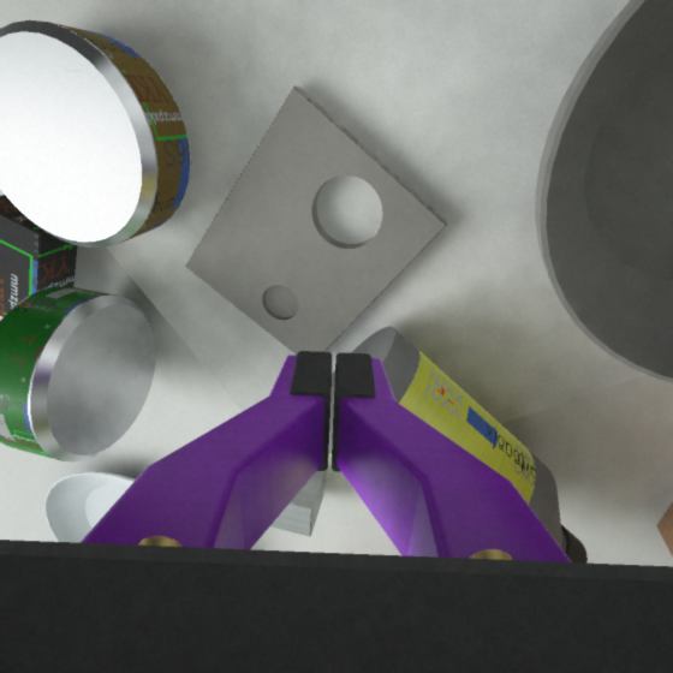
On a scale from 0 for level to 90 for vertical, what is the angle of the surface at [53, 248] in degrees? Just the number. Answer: 90
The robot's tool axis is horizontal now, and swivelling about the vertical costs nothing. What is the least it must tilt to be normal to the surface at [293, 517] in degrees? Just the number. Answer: 90
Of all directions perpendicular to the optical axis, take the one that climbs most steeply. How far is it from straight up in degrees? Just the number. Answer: 59
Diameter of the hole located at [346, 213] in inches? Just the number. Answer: 1.2
